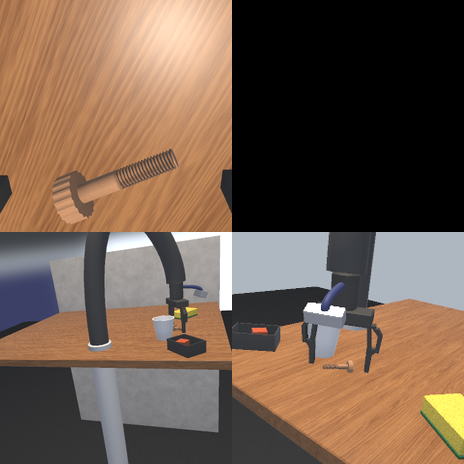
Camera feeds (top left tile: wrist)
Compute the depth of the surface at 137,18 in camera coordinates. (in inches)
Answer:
Close to 4.7 in.
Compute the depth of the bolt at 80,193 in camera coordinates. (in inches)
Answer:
Close to 5.5 in.
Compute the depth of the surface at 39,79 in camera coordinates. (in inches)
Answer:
Close to 5.3 in.
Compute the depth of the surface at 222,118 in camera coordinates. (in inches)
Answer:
Close to 5.3 in.
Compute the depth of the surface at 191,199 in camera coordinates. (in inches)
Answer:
Close to 6.2 in.
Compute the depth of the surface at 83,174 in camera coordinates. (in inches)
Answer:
Close to 6.1 in.
